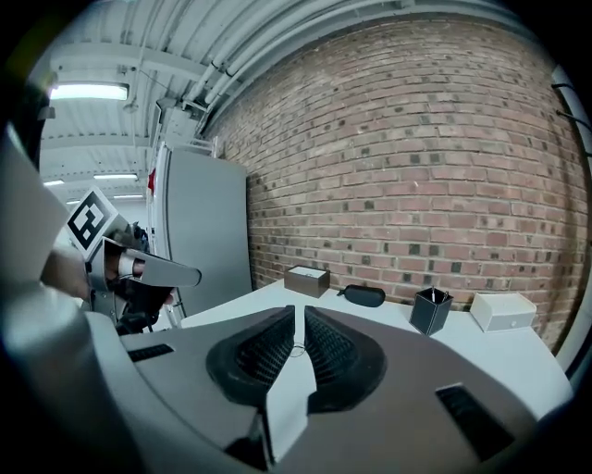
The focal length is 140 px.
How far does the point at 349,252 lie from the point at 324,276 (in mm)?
159

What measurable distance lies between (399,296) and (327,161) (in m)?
0.692

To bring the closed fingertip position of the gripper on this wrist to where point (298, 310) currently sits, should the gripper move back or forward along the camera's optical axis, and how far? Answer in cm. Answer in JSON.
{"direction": "forward", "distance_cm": 40.0}

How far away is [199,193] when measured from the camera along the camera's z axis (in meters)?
0.649

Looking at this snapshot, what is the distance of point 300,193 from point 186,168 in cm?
63.2

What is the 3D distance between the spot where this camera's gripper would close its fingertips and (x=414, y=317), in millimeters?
475

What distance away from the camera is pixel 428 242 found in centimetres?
41.5

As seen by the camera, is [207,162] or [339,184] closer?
[339,184]

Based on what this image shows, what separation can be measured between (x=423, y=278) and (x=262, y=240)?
36.34 inches

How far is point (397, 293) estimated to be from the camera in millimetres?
496

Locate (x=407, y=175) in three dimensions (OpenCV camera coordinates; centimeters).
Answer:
(41.9, -24.2, 43.4)

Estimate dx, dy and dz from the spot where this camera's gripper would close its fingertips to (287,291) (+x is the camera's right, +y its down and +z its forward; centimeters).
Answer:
(-5.2, 21.1, 55.8)

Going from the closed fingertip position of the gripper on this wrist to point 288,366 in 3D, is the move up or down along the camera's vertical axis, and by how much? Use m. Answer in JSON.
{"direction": "down", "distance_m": 0.263}

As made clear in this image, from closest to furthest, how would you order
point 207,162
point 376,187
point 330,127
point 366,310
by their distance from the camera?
point 366,310, point 376,187, point 330,127, point 207,162

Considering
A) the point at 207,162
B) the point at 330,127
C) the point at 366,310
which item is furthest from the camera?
the point at 207,162

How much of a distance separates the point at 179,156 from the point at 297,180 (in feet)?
2.135

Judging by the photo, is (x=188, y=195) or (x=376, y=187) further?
(x=188, y=195)

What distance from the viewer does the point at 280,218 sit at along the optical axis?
32.76 inches

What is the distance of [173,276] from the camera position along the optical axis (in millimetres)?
130

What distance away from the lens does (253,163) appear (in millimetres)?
938

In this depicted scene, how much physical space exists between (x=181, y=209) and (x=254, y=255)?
587mm

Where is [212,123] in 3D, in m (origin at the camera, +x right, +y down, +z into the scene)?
(-1.204, -1.586, 1.427)

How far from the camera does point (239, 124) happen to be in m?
1.031

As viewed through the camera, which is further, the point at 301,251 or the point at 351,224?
the point at 301,251

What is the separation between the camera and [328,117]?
575 mm

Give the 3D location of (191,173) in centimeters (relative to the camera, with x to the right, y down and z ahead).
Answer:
(-57.6, -34.3, 59.6)

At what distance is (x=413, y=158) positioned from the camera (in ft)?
1.334
